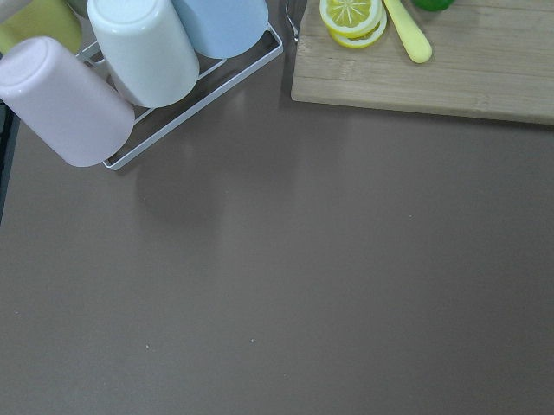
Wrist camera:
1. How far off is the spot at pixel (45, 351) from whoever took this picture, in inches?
Estimated at 16.5 inches.
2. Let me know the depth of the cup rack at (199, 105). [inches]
The cup rack at (199, 105) sits about 16.9 inches away.
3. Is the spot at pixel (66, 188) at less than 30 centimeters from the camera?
no
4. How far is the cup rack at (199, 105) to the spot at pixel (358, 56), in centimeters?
I'd say 17.2 centimeters.
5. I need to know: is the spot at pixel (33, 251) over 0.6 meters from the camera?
no
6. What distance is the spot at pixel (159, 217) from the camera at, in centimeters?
Somewhere near 42.4 centimeters.
